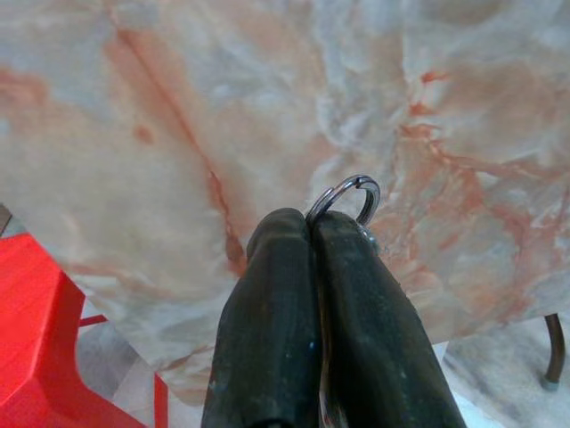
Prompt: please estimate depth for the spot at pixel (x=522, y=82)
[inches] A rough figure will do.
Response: 10

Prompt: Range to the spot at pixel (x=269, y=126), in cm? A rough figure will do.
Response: 24

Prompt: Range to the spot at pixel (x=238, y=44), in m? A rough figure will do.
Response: 0.20

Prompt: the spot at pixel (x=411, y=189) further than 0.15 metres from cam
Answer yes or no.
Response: Yes.

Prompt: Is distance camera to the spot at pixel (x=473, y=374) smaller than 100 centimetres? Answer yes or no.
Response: Yes.

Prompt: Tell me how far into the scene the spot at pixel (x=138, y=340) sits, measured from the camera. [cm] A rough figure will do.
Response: 38

